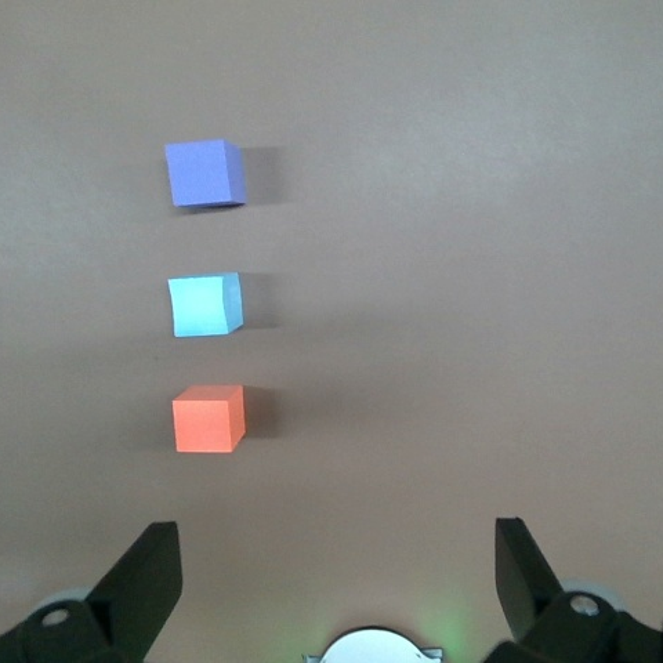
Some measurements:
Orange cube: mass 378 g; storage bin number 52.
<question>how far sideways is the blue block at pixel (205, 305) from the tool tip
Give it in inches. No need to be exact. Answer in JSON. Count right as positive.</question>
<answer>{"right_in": -6}</answer>
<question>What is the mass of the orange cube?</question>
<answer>The orange cube has a mass of 378 g.</answer>
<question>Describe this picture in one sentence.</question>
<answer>Three colored cubes sit in a column on a plain grey-brown surface, with dark gripper fingers showing at the bottom corners.</answer>
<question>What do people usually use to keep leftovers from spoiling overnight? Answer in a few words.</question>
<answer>A refrigerator.</answer>
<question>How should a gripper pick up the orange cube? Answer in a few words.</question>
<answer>Grip it by two opposite sides.</answer>
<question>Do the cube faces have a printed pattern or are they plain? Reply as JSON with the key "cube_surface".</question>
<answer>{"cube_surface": "plain"}</answer>
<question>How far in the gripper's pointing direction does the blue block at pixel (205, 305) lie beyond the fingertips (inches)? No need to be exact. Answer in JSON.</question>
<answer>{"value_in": 16}</answer>
